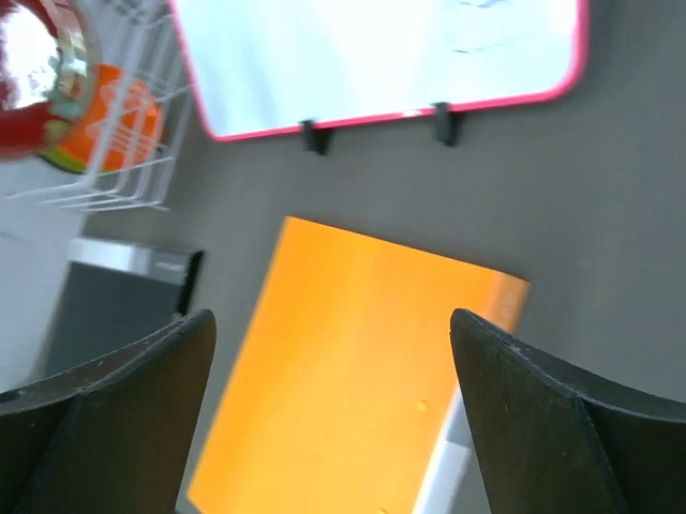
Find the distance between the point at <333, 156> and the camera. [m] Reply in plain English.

The distance between the lens and the point at <333, 156> is 0.439 meters.

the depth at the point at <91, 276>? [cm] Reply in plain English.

The distance from the camera to the point at <91, 276> is 62.2 centimeters.

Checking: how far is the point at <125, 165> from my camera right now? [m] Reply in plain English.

The distance from the camera to the point at <125, 165> is 0.618 meters.

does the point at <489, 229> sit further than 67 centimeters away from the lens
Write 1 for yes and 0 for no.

0

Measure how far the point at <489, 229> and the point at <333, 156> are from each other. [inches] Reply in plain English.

distance from the point at <489, 229> to the point at <333, 156> is roughly 7.3 inches

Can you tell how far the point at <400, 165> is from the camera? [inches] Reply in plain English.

The distance between the lens and the point at <400, 165> is 15.4 inches.

